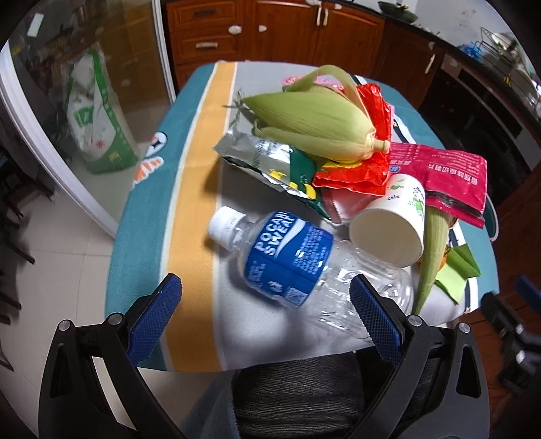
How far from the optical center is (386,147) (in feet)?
0.646

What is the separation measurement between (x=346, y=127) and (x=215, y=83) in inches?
12.14

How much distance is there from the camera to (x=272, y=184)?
0.560 feet

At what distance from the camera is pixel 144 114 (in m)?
1.042

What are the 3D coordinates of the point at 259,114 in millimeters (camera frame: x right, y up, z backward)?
(-6, 147, -262)

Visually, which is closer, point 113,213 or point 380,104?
point 380,104

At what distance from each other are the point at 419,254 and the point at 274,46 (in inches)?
49.36

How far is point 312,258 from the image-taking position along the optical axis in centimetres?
12.4

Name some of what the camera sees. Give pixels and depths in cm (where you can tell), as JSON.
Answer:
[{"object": "table", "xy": [196, 169], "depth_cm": 23.6}, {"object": "clear Pocari Sweat bottle", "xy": [287, 257]}, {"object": "white paper cup", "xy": [392, 220], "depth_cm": 14.5}, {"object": "silver-green snack bag", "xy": [260, 159], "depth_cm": 20.5}]

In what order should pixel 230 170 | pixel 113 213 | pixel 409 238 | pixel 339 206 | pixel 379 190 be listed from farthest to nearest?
pixel 113 213 → pixel 230 170 → pixel 339 206 → pixel 379 190 → pixel 409 238

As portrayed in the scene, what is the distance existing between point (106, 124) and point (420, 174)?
103.1cm

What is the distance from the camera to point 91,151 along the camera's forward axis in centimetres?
65.9

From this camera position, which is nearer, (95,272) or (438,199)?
(438,199)

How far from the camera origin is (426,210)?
185 mm

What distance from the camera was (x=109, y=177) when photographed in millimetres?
826

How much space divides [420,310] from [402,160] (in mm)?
194

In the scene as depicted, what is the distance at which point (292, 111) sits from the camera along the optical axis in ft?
0.738

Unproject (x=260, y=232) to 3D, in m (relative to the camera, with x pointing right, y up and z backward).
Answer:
(-0.003, -0.008, -0.134)
